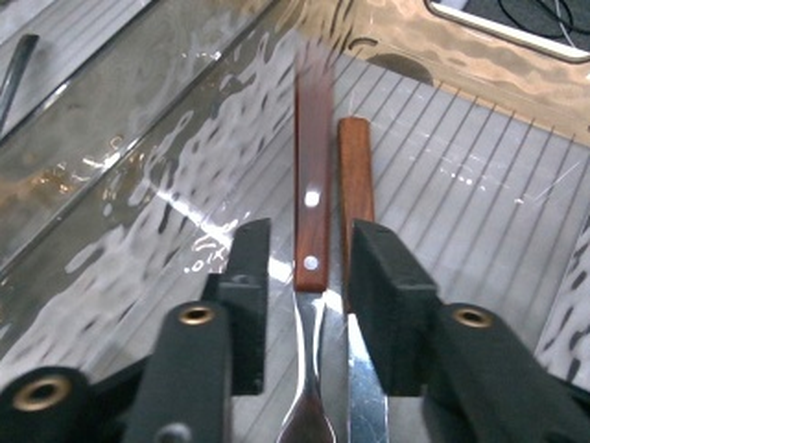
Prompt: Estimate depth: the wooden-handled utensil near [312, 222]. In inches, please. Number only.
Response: 7.0

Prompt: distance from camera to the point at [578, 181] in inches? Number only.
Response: 7.9

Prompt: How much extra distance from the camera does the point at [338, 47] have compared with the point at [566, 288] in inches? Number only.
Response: 2.2

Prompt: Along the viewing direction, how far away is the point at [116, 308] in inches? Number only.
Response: 6.2

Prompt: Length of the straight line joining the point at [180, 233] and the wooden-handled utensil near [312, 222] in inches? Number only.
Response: 2.3

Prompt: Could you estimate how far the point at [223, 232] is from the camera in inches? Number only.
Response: 7.3

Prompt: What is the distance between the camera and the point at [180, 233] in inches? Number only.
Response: 6.8

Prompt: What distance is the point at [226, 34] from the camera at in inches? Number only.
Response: 7.7

